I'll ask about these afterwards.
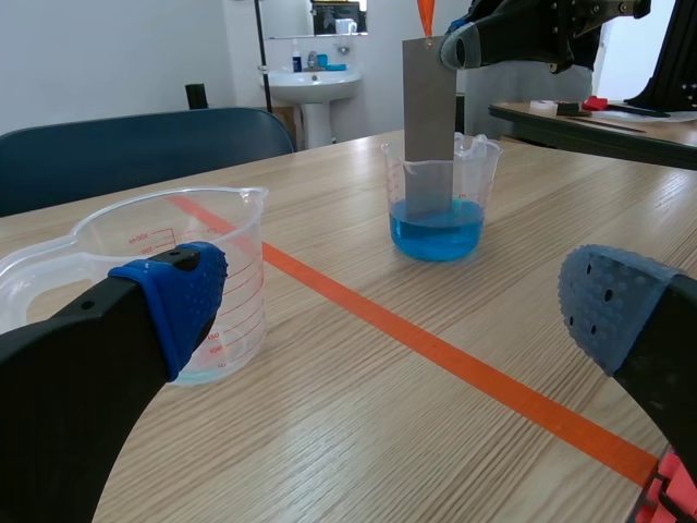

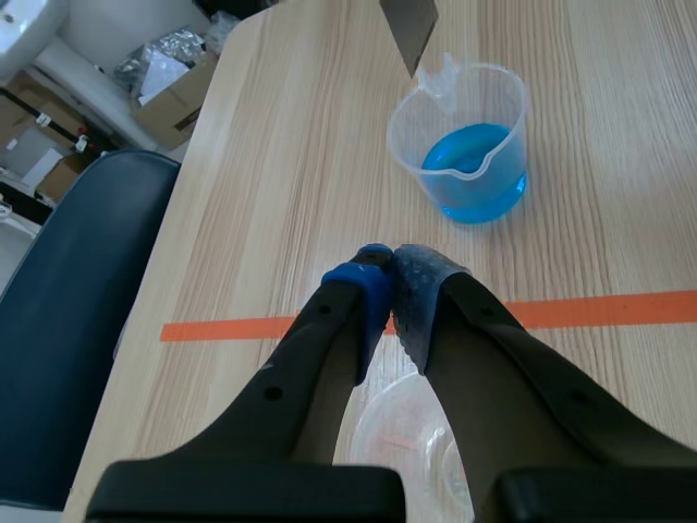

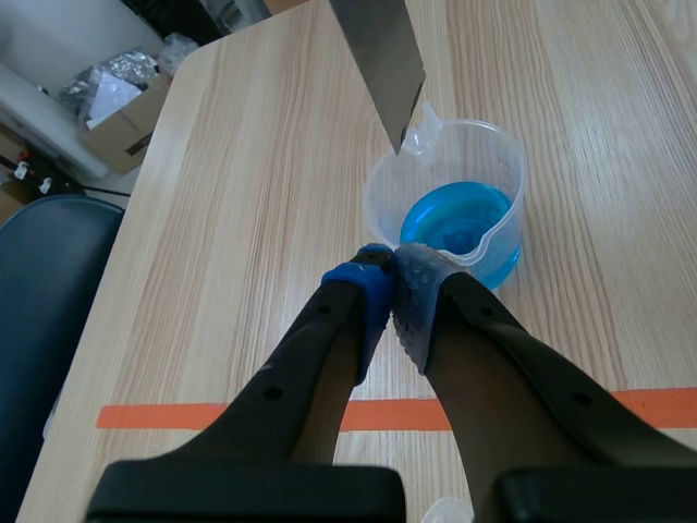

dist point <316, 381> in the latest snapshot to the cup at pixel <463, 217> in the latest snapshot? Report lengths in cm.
25.3
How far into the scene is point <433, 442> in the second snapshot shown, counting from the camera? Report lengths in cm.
28.0
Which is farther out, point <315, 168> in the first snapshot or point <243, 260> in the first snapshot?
point <315, 168> in the first snapshot
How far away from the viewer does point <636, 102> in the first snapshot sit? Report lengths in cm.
97.9
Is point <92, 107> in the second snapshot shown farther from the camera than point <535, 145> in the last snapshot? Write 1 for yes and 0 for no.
1
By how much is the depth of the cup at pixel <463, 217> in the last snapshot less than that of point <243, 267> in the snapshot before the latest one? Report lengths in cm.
13.4
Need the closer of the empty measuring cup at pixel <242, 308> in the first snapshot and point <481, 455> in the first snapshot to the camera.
point <481, 455> in the first snapshot
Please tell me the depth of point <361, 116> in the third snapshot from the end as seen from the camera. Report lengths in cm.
256.8
